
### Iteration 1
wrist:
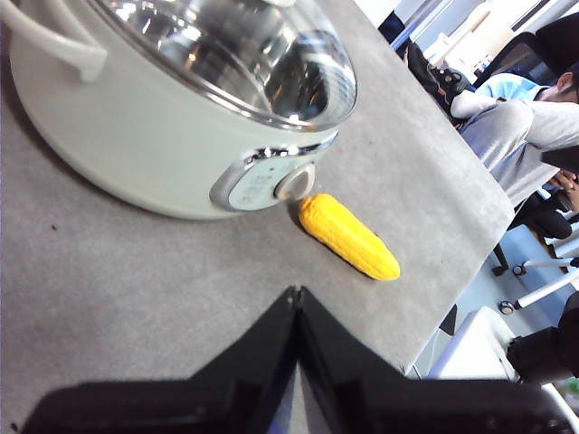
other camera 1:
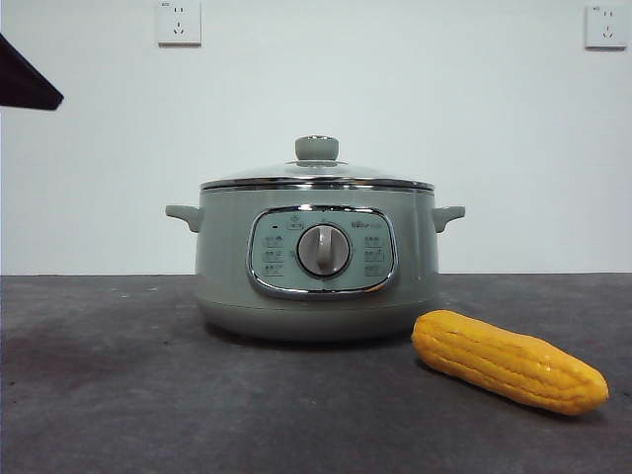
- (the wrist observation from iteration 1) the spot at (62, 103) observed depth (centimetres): 26
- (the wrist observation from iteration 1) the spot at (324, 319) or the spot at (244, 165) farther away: spot at (244, 165)

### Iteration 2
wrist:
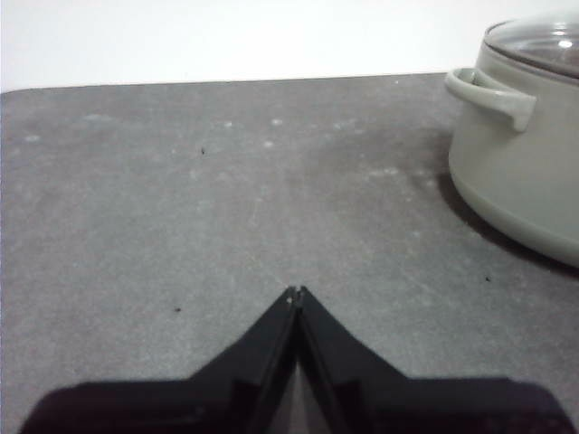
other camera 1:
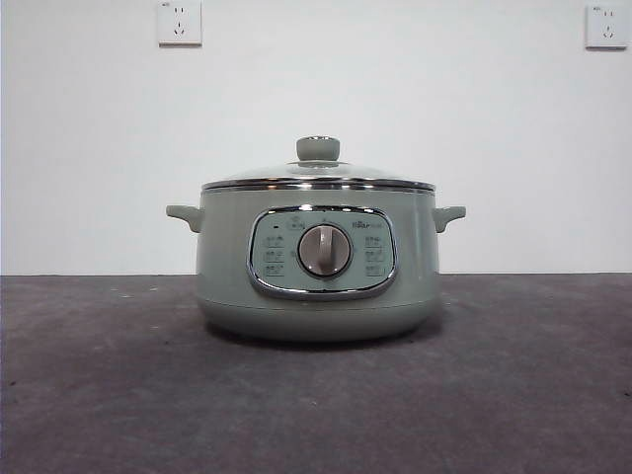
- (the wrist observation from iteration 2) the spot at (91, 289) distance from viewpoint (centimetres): 29
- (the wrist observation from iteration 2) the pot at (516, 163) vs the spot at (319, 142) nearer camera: pot at (516, 163)
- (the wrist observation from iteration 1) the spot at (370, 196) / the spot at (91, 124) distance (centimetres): 37
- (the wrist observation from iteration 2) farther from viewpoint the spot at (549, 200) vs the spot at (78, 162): spot at (78, 162)
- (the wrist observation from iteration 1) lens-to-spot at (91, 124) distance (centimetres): 26
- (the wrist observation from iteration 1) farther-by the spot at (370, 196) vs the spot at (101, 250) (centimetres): 26
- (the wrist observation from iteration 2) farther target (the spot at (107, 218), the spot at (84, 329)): spot at (107, 218)
